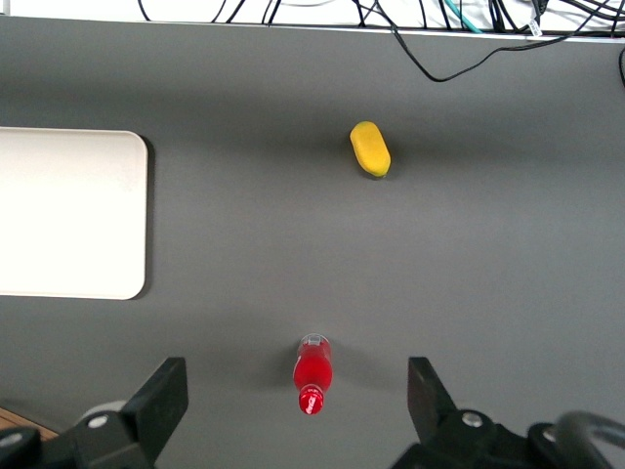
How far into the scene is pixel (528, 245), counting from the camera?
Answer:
23.7 in
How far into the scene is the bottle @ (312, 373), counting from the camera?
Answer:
18.5 in
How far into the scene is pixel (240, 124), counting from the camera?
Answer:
23.5 in
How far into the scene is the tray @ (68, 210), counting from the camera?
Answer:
23.6 in
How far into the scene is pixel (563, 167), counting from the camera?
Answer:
23.6 in
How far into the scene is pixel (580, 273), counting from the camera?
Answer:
23.7 in
